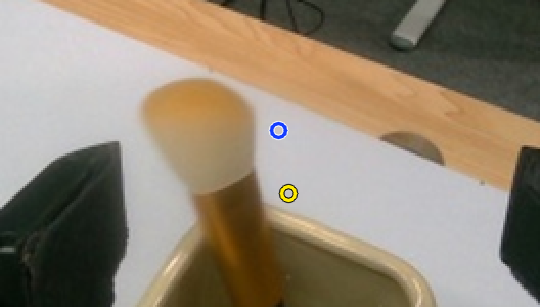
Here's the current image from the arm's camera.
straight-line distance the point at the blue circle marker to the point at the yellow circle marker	5.3 centimeters
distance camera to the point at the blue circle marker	35.6 centimeters
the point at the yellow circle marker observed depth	32.1 centimeters
